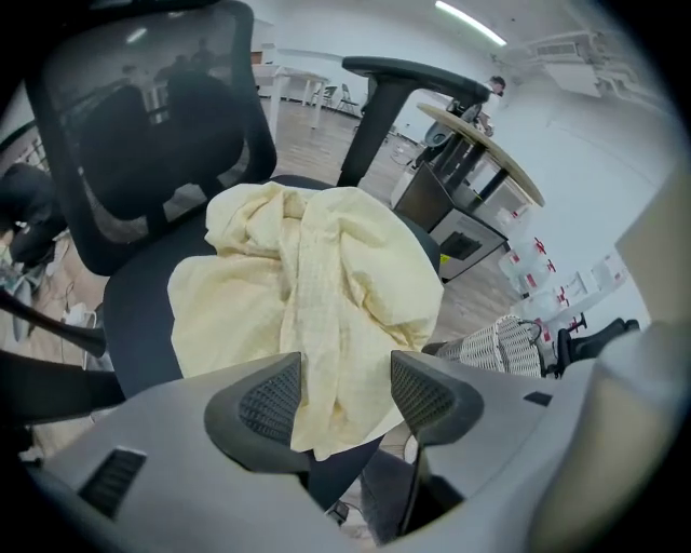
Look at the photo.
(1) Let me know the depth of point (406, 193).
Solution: 0.884 m or so.
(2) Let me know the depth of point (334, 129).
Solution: 2.451 m or so.
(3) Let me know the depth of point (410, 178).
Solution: 1.169 m or so.
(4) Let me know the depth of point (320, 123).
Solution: 2.473 m or so.
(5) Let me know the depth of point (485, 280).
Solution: 1.317 m or so.
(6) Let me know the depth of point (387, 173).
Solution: 1.857 m or so.
